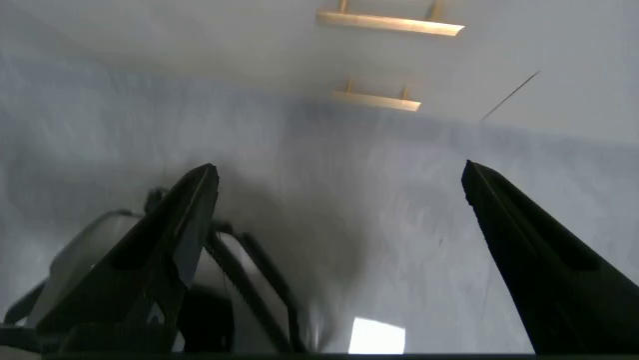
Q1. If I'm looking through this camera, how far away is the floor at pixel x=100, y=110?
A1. About 87.5 cm

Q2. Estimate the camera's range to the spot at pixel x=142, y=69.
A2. About 62.1 cm

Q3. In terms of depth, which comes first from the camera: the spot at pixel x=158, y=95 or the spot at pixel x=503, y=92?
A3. The spot at pixel x=503, y=92

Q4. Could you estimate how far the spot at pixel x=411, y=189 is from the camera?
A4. About 73.2 cm

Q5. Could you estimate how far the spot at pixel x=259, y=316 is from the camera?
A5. About 52.7 cm

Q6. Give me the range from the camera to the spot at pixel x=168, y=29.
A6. About 45.0 cm

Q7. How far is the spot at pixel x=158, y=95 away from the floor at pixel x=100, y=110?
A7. About 17.0 cm

